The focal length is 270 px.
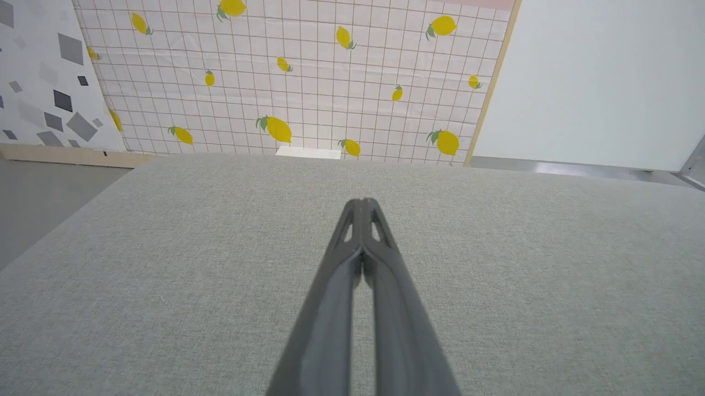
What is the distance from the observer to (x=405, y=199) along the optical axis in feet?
1.14

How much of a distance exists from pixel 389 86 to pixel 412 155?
0.26 metres

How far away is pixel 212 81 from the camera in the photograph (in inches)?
33.28

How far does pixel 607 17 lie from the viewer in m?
0.88

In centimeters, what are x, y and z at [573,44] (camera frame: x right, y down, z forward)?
(80.1, -51.3, 92.8)

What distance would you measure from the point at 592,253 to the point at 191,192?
1.564 ft

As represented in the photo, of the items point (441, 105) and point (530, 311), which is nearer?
point (530, 311)

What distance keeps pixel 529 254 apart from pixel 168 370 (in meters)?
0.33

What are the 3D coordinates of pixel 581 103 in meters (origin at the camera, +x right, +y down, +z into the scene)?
(0.925, -0.335, 1.040)

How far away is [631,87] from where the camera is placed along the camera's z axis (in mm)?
1000

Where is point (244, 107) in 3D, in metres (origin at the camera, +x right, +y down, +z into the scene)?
(-0.350, -0.266, 0.891)

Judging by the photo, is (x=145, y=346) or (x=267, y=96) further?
(x=267, y=96)

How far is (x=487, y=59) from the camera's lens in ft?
2.62

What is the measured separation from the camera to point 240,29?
2.505ft

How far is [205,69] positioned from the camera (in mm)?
825

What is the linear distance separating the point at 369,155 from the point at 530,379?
0.82 metres

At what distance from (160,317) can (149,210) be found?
0.16m

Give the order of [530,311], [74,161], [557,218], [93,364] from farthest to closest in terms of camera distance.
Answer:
[74,161], [557,218], [530,311], [93,364]

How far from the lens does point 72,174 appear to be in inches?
39.04

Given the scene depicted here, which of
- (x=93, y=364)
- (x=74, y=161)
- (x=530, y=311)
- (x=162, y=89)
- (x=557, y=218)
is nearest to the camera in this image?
(x=93, y=364)

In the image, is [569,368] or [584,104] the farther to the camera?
[584,104]

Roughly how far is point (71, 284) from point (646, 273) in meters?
0.55

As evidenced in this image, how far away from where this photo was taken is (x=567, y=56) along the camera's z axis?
3.113 feet
